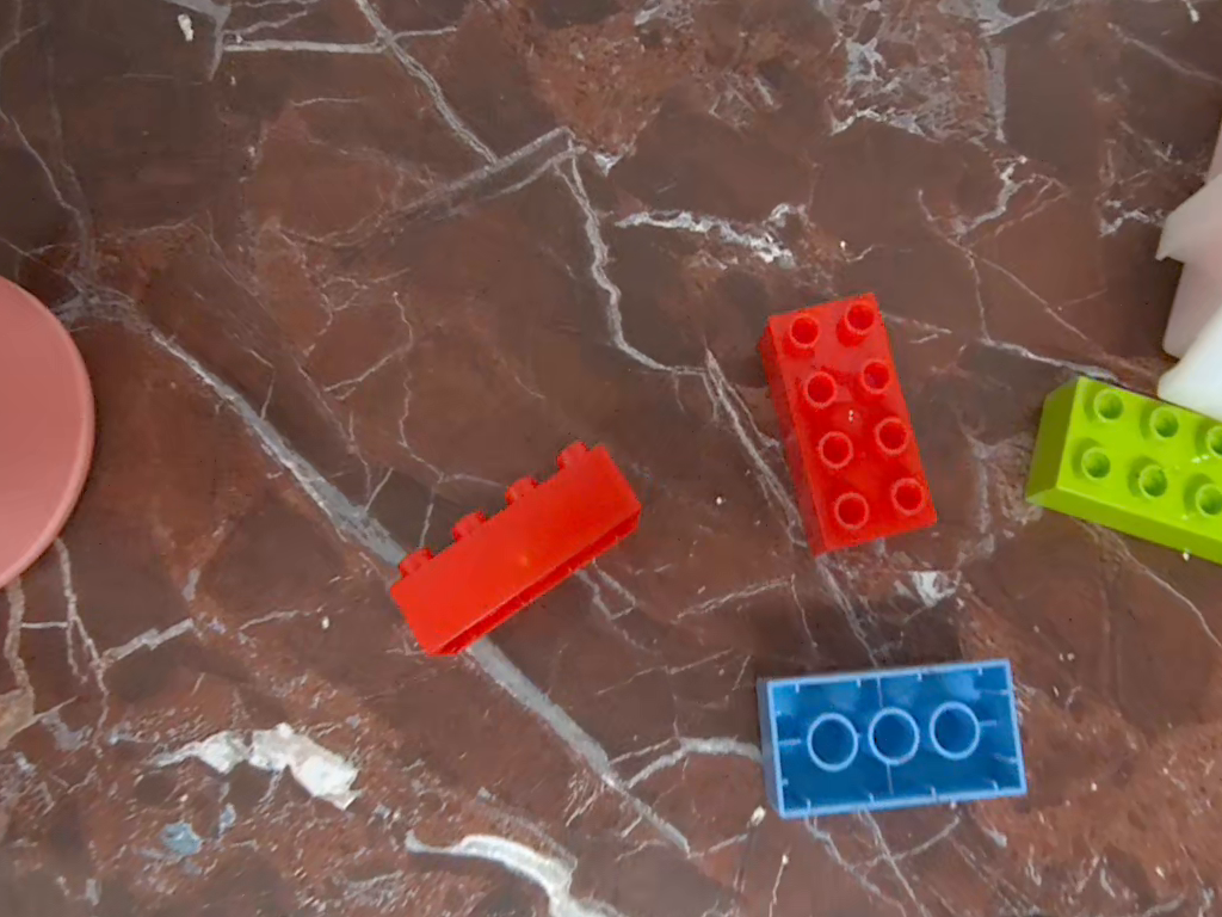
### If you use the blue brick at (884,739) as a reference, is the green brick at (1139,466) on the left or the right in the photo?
right

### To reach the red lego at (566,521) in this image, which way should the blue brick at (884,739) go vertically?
up

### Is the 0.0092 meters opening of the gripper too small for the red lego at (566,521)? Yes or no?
yes

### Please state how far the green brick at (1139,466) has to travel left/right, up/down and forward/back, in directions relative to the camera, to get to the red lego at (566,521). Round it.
left by 0.16 meters, down by 0.01 meters and back by 0.02 meters

